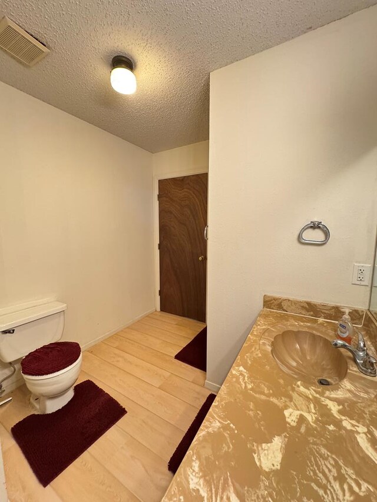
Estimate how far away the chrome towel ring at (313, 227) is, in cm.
114.8
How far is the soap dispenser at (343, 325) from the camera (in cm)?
95.8
